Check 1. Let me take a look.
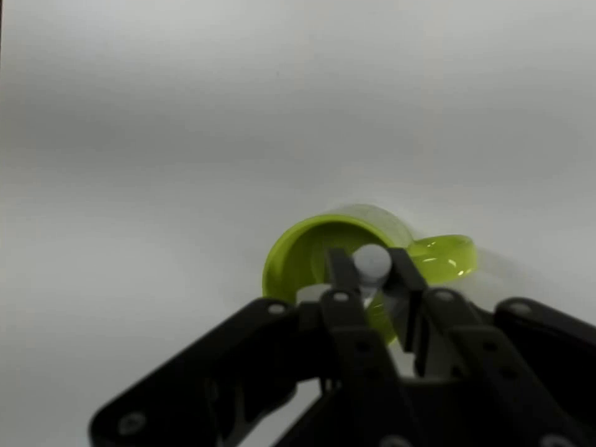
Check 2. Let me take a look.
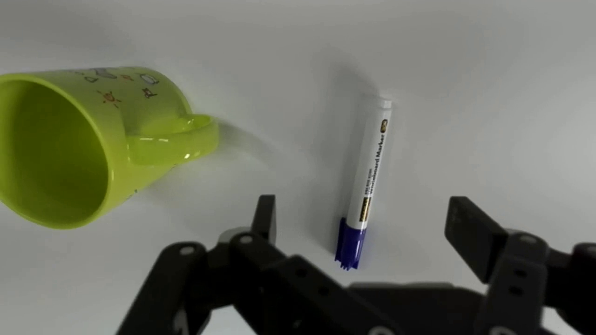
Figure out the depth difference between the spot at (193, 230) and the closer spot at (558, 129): 3.0 inches
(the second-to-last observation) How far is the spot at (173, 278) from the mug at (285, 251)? 6.7 inches
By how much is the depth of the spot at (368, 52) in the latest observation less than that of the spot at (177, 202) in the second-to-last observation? 6.4 inches
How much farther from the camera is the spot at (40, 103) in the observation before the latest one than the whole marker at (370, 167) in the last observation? 6.9 inches
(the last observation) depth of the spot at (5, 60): 10.8 inches
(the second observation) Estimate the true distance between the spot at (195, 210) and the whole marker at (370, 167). 6.0 inches
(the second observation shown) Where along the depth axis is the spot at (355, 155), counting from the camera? 9.9 inches
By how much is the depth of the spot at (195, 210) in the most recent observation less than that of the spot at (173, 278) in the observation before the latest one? 4.3 inches
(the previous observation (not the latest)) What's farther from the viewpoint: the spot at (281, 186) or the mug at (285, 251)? the spot at (281, 186)
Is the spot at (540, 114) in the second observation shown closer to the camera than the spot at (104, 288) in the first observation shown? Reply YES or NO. YES
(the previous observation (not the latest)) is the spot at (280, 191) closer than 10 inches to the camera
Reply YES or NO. NO
